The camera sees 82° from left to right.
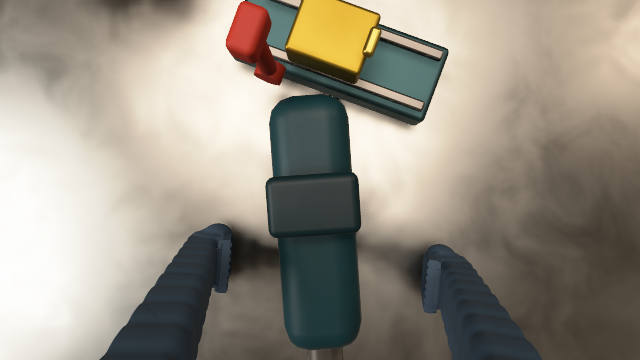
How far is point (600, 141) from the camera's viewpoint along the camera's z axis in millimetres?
299

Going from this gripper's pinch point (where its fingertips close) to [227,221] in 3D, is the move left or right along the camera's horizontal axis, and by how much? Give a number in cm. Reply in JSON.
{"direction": "left", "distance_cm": 8.2}

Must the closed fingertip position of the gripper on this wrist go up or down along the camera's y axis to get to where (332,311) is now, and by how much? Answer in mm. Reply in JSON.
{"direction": "down", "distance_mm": 20}

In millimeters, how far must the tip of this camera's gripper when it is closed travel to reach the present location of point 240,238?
74

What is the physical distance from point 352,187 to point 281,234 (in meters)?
0.054

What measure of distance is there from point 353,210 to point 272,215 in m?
0.051

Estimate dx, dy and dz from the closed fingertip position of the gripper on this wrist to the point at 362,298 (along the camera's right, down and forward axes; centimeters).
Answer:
(2.9, 3.0, 0.6)

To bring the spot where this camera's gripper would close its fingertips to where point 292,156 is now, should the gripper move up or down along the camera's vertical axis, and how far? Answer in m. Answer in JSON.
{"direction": "up", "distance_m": 0.083}

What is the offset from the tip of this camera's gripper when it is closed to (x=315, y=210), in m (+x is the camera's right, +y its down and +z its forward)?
(-0.008, -0.048, -0.065)

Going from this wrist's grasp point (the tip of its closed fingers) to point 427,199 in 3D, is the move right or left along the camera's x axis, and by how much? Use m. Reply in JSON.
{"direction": "right", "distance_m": 0.082}

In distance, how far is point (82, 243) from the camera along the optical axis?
0.304 meters

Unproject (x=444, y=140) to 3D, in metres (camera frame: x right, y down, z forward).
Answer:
(0.102, -0.032, 0.300)

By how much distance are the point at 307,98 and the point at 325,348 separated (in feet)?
0.564

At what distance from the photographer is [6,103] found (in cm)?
30.5

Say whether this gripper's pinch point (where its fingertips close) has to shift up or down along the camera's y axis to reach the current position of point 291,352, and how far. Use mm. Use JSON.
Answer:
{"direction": "down", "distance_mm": 74}

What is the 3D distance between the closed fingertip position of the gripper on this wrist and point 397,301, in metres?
0.067

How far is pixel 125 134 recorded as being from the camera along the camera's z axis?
304mm

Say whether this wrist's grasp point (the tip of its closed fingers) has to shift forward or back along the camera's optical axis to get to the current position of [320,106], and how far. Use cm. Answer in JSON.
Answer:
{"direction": "back", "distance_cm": 5.4}

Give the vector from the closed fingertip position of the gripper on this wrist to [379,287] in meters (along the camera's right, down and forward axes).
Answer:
(0.043, 0.021, 0.006)

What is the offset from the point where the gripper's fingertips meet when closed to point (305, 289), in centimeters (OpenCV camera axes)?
(-1.5, 0.5, -5.1)
